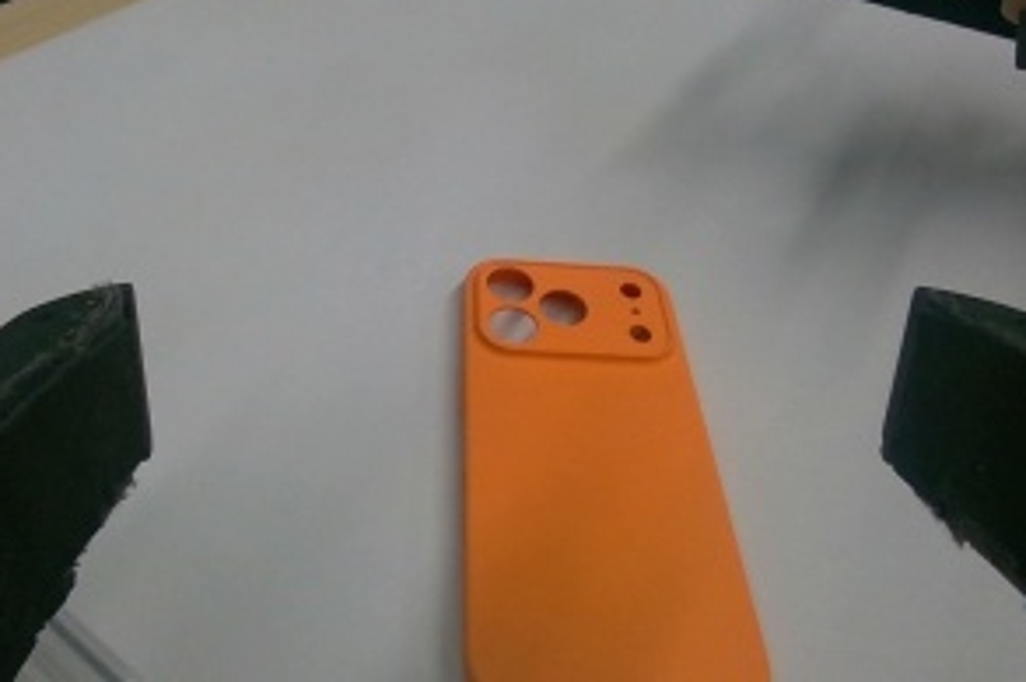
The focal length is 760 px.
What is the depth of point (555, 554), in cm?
20.0
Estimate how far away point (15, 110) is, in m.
0.349
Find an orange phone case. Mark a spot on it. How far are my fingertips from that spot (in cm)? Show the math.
Where the fingertips would meet: at (513, 312), depth ≈ 11.4 cm
Orange phone case: at (593, 473), depth ≈ 21.8 cm
Ahead = object depth − fingertip depth = 21.8 − 11.4 = 10.4 cm
Right of the fingertips ≈ 3.2 cm
Down from the fingertips ≈ 5.3 cm
Distance = √(ahead² + right² + down²) = √(10.4² + 3.2² + 5.3²) = 12.1 cm
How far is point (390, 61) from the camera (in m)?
0.404
